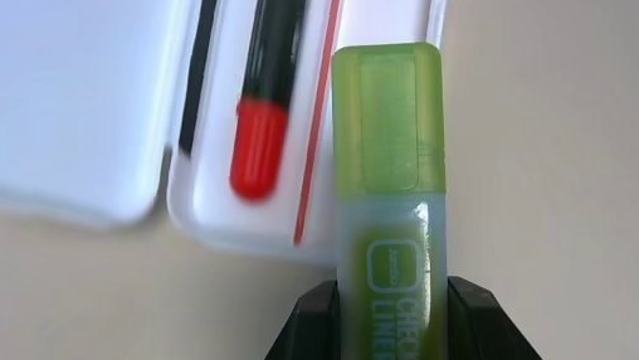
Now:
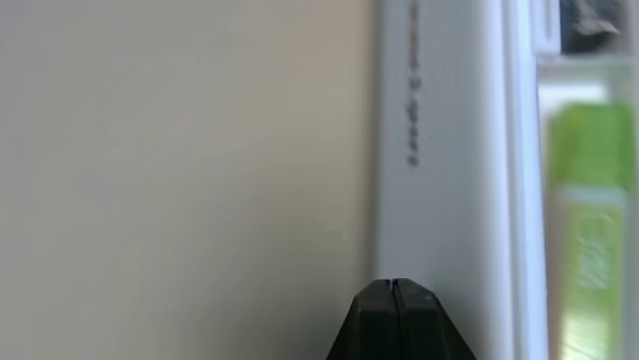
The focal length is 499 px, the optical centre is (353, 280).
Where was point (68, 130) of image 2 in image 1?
out of view
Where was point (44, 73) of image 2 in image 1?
out of view
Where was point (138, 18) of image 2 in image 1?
out of view
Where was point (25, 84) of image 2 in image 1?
out of view
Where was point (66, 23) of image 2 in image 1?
out of view
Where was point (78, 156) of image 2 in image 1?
out of view
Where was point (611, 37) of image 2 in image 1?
out of view
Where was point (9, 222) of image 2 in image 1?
out of view
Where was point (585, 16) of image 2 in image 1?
out of view
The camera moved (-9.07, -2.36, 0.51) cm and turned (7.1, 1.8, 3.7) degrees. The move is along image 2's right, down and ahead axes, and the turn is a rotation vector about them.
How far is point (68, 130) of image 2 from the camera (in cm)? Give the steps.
In image 1: out of view, so can't triangulate
Depth ≈ 21.8 cm
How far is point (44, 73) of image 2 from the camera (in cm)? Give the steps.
In image 1: out of view, so can't triangulate
Depth ≈ 22.5 cm
